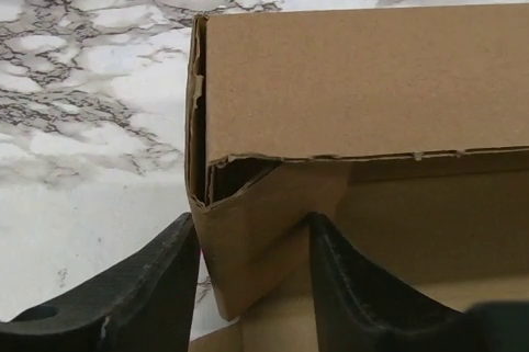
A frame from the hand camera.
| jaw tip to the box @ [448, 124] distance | 7.1 cm |
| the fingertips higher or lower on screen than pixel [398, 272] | higher |
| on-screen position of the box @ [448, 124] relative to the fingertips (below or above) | above |
